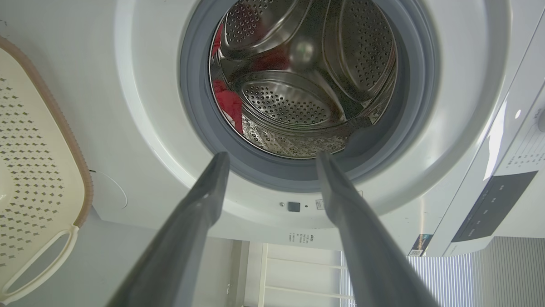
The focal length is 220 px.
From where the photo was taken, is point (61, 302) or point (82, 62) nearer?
point (82, 62)

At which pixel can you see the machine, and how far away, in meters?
(137, 101), 0.341 meters

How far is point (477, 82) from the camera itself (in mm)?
256

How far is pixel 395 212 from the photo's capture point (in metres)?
0.368

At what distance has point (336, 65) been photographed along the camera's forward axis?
0.620m

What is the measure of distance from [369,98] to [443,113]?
0.370 m

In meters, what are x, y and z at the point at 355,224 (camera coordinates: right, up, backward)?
(0.026, -0.023, -0.072)

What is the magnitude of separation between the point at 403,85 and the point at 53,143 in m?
0.512

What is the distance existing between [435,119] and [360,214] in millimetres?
301

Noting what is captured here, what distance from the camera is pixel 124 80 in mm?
316

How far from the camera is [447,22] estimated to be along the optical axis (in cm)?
23.4

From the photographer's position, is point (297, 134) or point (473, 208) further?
point (297, 134)

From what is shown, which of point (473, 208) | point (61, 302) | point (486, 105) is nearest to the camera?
point (486, 105)

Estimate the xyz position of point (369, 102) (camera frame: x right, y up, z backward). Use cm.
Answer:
(28.6, 15.1, -64.9)

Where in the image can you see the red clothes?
[226, 104]

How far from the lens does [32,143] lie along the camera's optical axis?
331 millimetres

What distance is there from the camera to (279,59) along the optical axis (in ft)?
2.128

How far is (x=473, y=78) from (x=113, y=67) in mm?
470

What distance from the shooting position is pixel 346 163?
383 mm
